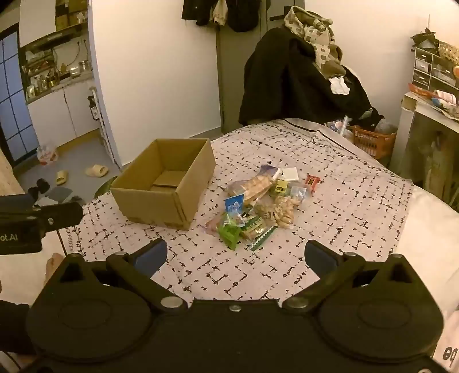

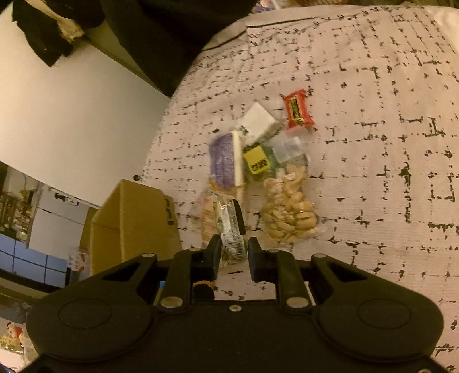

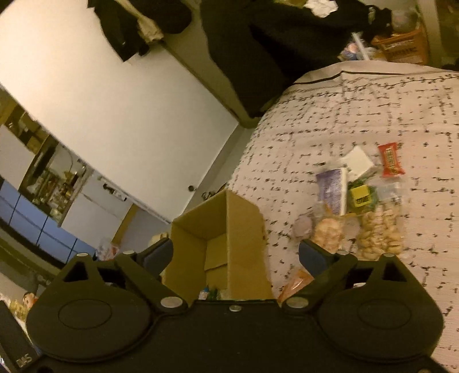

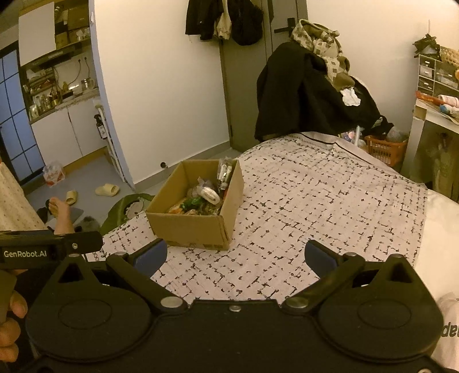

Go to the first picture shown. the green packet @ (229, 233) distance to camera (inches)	13.7
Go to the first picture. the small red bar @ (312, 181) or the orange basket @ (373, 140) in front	small red bar
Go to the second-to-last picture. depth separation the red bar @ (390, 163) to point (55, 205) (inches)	68.6
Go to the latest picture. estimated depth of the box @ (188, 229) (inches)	14.9
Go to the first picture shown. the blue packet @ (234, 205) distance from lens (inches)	15.3
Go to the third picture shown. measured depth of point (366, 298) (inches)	2.0
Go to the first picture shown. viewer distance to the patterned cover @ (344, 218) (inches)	14.9
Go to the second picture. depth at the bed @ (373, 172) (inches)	6.4
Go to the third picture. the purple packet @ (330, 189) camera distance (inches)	10.8
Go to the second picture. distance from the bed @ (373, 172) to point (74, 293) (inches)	8.4
